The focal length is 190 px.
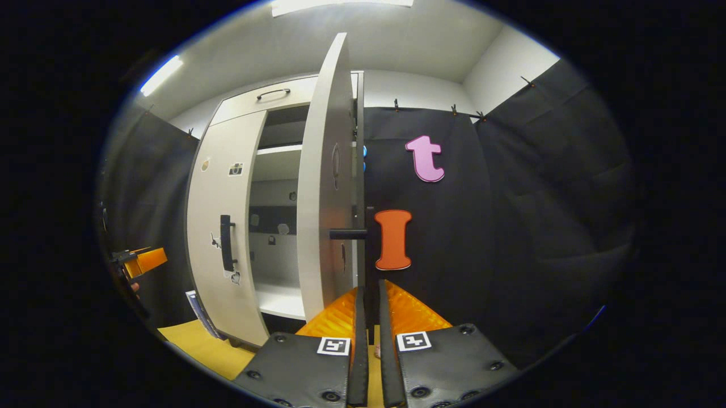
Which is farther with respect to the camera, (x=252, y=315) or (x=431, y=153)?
(x=431, y=153)

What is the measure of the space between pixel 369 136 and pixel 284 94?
54.4cm

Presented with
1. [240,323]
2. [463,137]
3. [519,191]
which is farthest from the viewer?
[463,137]

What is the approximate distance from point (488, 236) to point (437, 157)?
0.516 m

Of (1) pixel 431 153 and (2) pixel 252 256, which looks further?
(1) pixel 431 153

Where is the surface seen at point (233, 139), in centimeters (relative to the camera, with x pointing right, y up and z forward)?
(-36.9, 22.1, 38.4)

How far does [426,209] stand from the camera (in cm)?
79.9

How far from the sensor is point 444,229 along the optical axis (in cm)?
77.5

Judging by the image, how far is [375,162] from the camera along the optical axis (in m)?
0.852

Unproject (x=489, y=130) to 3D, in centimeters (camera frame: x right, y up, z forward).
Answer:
(70.8, 50.1, 75.4)

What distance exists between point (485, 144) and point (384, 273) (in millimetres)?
946

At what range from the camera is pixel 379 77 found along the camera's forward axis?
1.519 meters

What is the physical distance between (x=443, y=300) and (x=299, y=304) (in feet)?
2.215

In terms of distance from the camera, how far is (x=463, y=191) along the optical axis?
2.570 feet

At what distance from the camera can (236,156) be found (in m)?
0.375

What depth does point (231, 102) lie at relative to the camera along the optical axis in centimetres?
41.4

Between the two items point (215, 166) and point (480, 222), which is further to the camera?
point (480, 222)

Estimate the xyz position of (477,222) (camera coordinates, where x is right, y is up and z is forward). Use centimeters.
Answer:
(54.2, -7.6, 75.0)

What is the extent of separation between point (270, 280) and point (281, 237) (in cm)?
20.4

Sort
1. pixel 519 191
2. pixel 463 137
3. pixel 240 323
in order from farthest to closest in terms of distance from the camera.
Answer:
1. pixel 463 137
2. pixel 519 191
3. pixel 240 323

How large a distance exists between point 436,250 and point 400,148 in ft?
1.906

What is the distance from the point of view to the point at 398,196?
2.695 ft

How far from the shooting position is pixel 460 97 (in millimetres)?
1448
